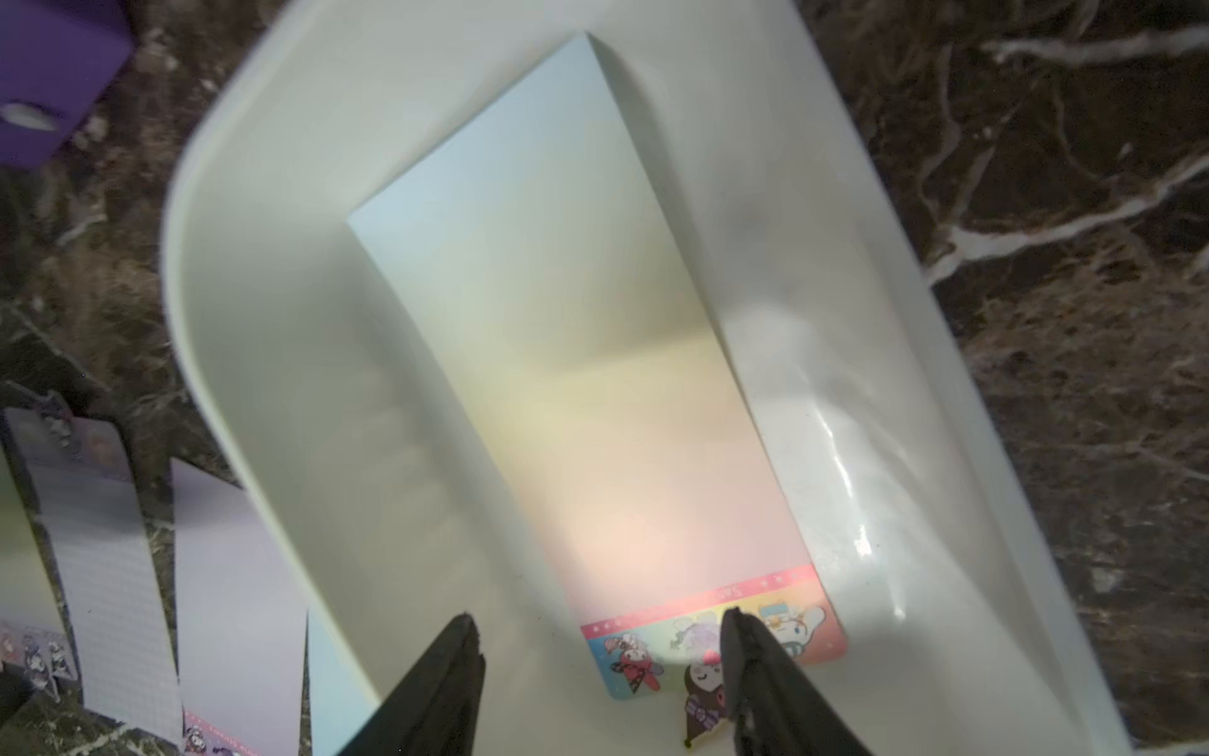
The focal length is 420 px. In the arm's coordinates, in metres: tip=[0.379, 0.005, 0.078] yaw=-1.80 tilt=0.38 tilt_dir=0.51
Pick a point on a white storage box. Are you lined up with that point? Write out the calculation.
White storage box: pixel (215, 339)
Spot straight below the gripper: (648, 498)
Gap right in the image ≈ -0.114 m
Gap up in the image ≈ 0.059 m
Image right, in the arm's axes = (cos(yaw), sin(yaw)) = (cos(-1.80), sin(-1.80)) = (-0.227, -0.974)
Image up, in the arm's axes = (-sin(yaw), cos(yaw)) = (0.974, -0.227)
Move = gap right · image right + gap up · image up = -0.114 · (-0.227, -0.974) + 0.059 · (0.974, -0.227) = (0.083, 0.098) m
Target = tip + move = (0.379, 0.005) + (0.083, 0.098) = (0.462, 0.103) m
Distance to move = √(0.083² + 0.098²) = 0.128 m
Lined up (within 0.02 m)? 0.128 ≥ 0.02, so no
